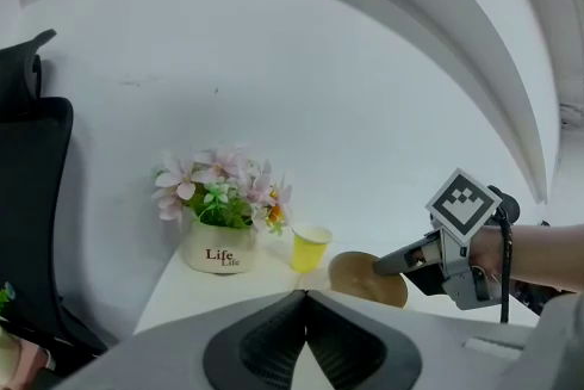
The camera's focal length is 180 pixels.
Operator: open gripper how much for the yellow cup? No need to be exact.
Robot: 5 centimetres
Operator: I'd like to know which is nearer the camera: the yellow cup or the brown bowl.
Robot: the brown bowl
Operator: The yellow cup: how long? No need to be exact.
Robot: 8 centimetres
